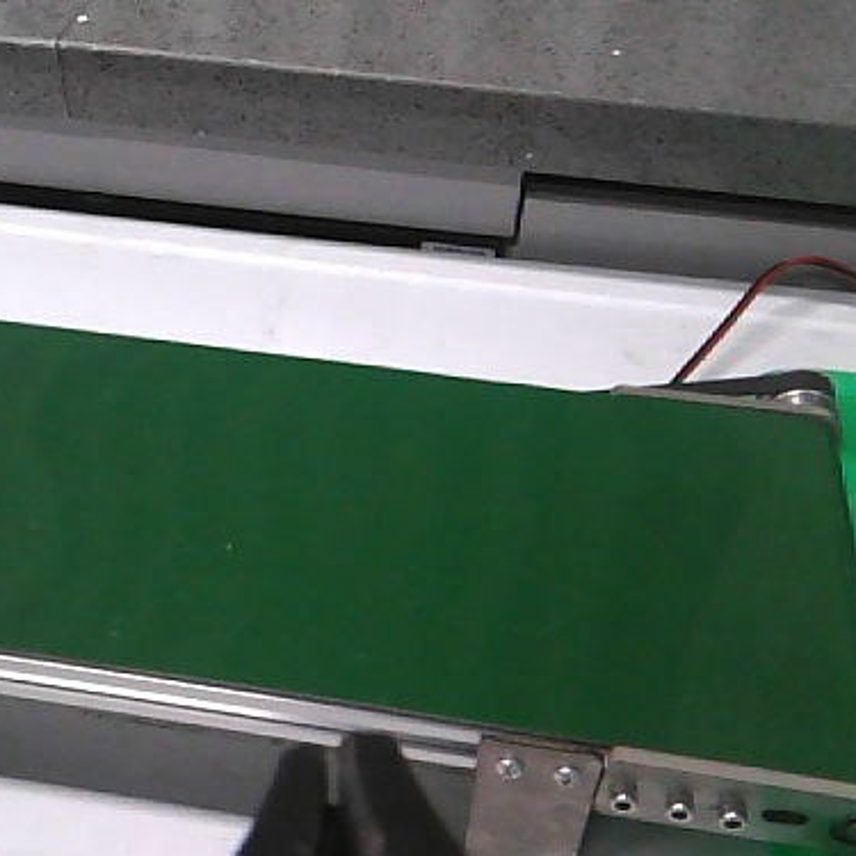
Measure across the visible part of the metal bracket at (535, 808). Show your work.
Actual span ~ 3.3 cm
Edges: (473, 800), (588, 816)
Span in the image = sqrt((588 - 473)**2 + (816 - 800)**2) = 116 px
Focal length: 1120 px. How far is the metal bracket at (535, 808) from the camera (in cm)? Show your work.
Depth = focal length * actual span / span in the image = 1120 * 3.3 / 116 = 31.9 cm
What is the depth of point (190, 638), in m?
0.33
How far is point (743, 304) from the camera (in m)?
0.51
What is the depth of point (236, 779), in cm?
35.0
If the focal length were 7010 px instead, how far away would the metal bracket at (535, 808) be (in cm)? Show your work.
Depth = focal length * actual span / span in the image = 7010 * 3.3 / 116 = 199.4 cm
